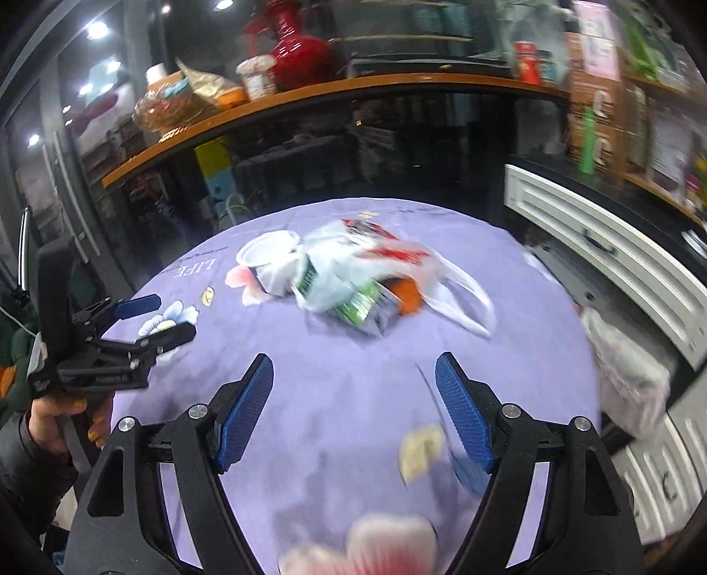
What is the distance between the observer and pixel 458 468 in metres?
0.155

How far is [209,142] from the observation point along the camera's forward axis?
3.554 feet

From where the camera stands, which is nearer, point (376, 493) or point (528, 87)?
point (376, 493)

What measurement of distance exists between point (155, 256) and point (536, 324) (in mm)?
912

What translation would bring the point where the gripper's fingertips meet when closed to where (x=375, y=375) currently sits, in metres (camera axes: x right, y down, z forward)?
(0.019, 0.045, 0.109)

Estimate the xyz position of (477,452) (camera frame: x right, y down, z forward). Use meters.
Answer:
(0.038, 0.052, 0.067)

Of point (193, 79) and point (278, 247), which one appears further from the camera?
point (193, 79)

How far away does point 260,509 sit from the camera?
0.148 meters

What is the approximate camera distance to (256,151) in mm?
1466

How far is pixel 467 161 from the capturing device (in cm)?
137.0

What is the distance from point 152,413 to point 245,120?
2.057 ft

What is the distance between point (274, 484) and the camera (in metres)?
0.166

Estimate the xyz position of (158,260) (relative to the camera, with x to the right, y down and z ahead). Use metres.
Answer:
(-0.601, -0.077, 0.677)

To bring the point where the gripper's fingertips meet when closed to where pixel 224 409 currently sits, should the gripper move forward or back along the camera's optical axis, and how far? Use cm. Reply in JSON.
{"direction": "back", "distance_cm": 5.4}

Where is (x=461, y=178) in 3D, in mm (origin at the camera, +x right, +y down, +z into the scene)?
(640, -634, 1439)

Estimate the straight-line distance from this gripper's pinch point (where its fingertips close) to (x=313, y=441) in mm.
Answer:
118

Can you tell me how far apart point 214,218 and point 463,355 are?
1.153 meters

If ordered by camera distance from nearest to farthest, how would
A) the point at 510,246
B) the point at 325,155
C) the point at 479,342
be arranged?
the point at 479,342 < the point at 510,246 < the point at 325,155

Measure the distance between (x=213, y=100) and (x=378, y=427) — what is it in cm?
75.6

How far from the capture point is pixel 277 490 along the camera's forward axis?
0.162m

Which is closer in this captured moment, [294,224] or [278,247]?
[278,247]

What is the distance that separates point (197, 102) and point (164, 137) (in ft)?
0.446

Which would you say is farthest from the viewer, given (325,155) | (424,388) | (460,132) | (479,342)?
(325,155)

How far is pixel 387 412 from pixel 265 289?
0.221 meters

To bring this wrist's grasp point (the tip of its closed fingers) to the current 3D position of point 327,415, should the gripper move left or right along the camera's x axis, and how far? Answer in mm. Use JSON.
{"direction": "left", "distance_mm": 24}

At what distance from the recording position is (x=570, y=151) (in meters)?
0.660

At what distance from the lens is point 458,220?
16.89 inches
